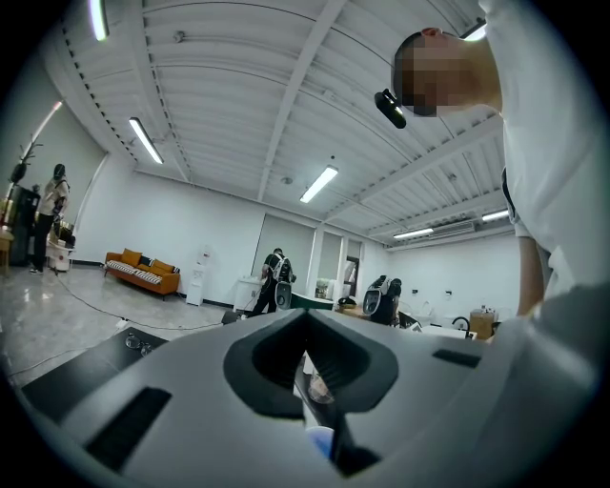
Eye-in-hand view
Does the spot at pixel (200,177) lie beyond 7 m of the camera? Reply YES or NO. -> NO.
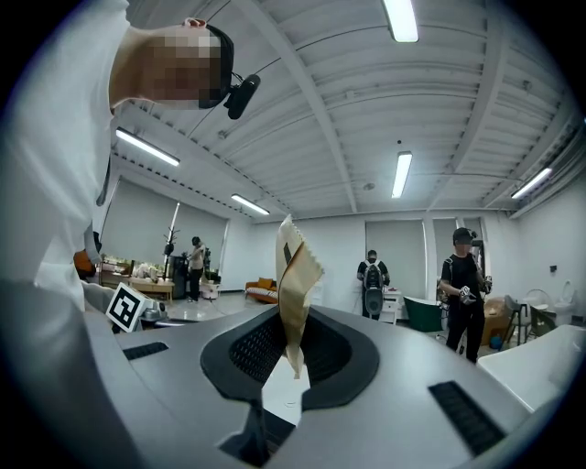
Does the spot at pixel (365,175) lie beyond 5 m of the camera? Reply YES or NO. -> NO.
